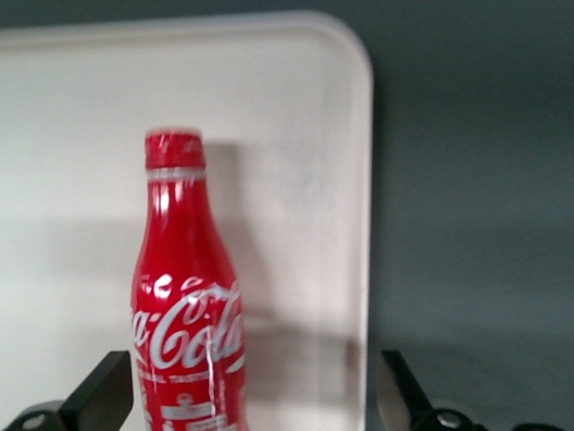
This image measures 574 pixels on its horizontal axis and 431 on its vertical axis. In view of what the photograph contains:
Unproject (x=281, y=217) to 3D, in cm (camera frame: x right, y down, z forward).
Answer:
(-0.3, 0.1, 22.1)

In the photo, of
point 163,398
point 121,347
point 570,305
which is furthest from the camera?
point 121,347

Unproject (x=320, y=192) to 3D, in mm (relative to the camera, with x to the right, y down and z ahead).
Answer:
(17, -12, 218)

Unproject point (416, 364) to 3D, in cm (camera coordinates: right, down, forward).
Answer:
(6.7, 7.7, 21.9)

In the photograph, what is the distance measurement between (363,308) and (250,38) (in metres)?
0.15

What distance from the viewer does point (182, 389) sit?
165 mm

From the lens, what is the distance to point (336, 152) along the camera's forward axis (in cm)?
21.6

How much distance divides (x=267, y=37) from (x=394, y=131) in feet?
0.27

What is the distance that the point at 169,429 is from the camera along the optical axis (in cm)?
16.7

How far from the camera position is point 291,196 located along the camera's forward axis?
0.722ft

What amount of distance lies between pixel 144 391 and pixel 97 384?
62 mm

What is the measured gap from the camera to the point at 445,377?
218 millimetres

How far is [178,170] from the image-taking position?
17.3cm

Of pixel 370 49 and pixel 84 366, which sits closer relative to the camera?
pixel 370 49

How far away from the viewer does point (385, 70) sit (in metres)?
0.21

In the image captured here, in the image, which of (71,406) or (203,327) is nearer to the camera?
(71,406)

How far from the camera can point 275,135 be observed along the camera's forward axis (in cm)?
21.9

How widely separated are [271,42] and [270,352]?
16.4 centimetres

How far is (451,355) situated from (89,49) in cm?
25.6

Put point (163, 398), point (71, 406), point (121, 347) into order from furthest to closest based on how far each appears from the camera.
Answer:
point (121, 347) > point (163, 398) > point (71, 406)

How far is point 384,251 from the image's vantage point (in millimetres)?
218

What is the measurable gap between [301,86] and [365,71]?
3.3 cm
